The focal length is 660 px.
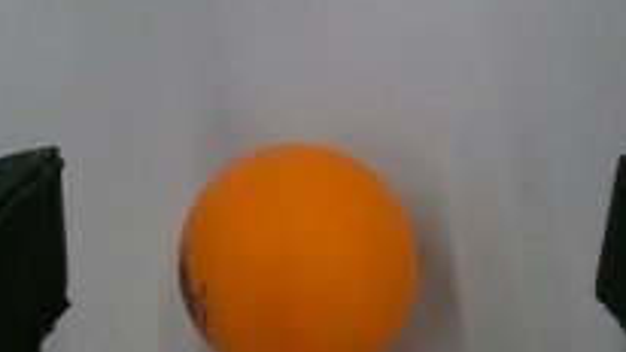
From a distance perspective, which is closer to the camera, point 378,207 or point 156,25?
point 378,207

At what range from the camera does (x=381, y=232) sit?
10.4 cm

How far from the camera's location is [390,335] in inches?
4.29

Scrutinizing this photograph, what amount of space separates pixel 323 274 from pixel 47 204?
4.1 cm

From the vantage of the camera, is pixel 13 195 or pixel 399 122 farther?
pixel 399 122

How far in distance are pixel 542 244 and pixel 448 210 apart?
19mm

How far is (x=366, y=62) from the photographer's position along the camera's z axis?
5.66 inches

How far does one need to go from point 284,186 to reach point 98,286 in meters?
0.06

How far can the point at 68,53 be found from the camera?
0.489 feet

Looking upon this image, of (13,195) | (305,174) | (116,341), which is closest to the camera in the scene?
(13,195)

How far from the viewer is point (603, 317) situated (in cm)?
12.9

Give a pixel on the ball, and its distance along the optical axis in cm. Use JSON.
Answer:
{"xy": [296, 265], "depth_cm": 10.1}

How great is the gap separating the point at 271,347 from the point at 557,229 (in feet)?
0.21

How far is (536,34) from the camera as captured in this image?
0.467ft

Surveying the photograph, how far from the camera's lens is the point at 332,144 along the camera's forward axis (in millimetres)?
140

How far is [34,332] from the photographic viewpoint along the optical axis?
0.264 feet

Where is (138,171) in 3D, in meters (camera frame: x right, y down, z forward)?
(-0.038, -0.001, 0.142)

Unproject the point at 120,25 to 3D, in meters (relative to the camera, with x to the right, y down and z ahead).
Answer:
(-0.045, -0.035, 0.150)
